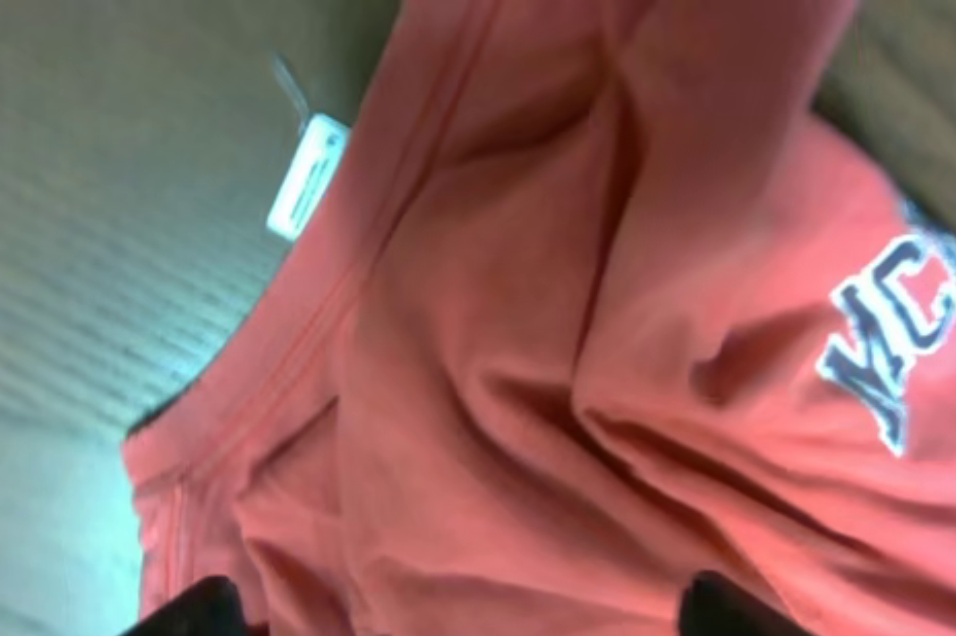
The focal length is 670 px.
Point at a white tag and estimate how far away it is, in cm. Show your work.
Location: (322, 145)
Opposite edges: (281, 236), (333, 121)
Apparent size = sqrt((333 - 281)^2 + (236 - 121)^2) = 126 px
Actual size ≈ 3.3 cm
Depth = focal length * actual size / apparent size = 670 * 3.3 / 126 = 17.5 cm
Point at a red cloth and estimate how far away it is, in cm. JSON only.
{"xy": [615, 363], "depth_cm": 19.0}
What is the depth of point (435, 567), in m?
0.201
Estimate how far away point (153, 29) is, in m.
0.165
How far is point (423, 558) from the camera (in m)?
0.200
